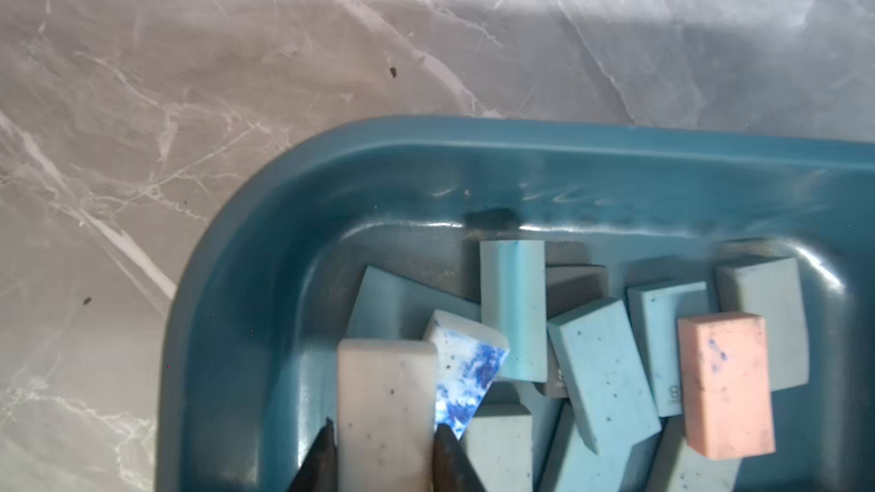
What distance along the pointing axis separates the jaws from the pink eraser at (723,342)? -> Around 29 mm to go.
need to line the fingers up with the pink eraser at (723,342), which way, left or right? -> My answer: right.
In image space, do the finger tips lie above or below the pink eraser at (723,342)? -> The finger tips appear below the pink eraser at (723,342) in the image.
